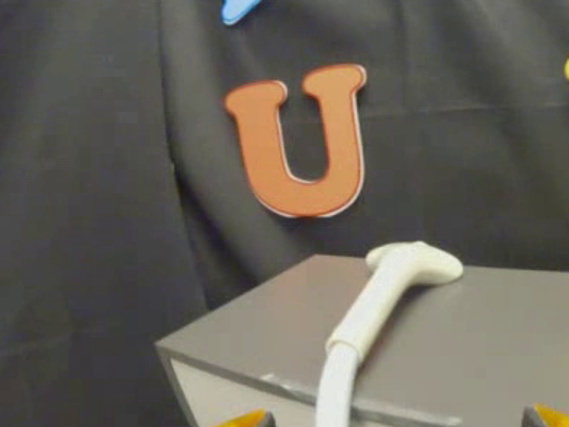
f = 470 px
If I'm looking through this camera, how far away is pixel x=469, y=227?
667 millimeters

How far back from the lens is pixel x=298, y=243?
838 millimeters

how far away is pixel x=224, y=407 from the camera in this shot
423 millimeters

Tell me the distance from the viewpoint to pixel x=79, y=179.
850 millimeters

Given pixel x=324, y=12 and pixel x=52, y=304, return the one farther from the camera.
pixel x=52, y=304

